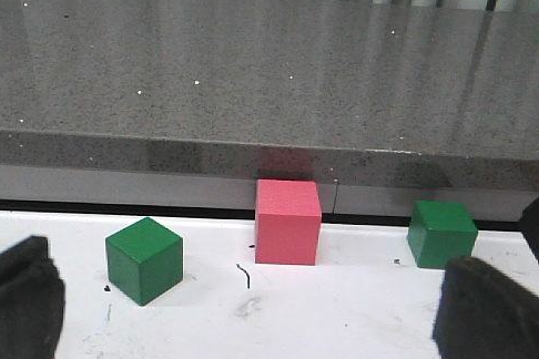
For a grab at the centre of this view, which way would the grab be too far relative to the green cube at (x=144, y=252), left or right? Right.
In a horizontally flipped copy of this photo, which side would the big pink block at (x=287, y=213) be on compared with the green cube at (x=144, y=252), left or right? Left.
